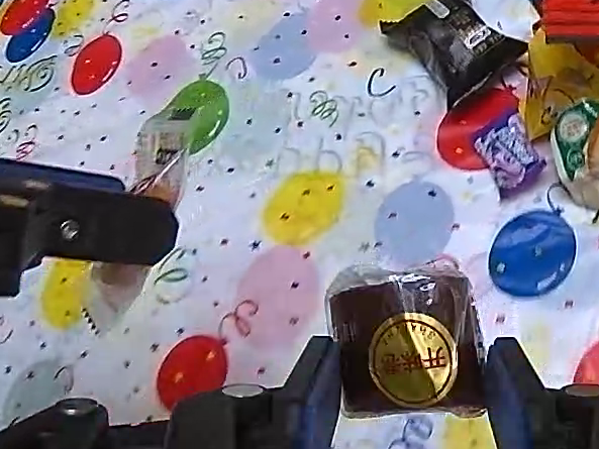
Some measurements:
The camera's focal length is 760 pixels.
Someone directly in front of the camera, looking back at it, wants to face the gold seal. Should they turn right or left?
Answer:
left
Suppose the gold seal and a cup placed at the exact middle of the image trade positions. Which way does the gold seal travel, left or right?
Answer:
left
